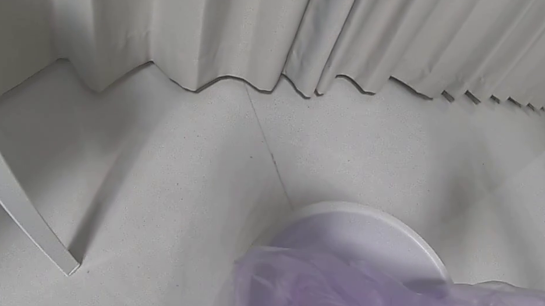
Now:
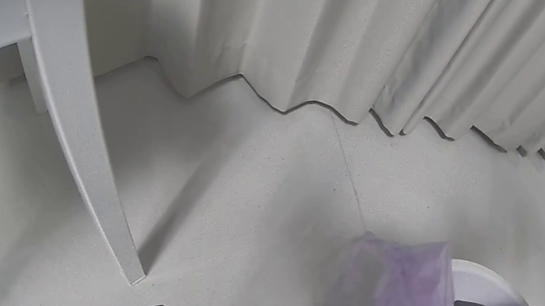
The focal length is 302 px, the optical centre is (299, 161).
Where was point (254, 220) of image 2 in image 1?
[175, 197]
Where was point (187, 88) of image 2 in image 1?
[97, 84]
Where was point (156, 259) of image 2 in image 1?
[87, 249]
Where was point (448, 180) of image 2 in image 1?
[370, 132]
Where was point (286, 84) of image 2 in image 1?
[190, 64]
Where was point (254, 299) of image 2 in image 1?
[182, 270]
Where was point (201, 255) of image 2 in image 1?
[129, 237]
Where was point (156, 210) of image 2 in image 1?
[83, 204]
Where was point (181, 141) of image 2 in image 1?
[99, 136]
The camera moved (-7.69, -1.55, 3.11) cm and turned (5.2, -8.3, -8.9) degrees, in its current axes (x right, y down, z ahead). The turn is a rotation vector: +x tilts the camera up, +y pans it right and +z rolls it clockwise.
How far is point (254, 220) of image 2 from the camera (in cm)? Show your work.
Match in image 1: (175, 197)
Lens distortion: too large to triangulate
Estimated depth ~ 48.0 cm
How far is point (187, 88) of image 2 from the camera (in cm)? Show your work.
Match in image 1: (97, 84)
Lens distortion: too large to triangulate
Estimated depth ~ 55.9 cm
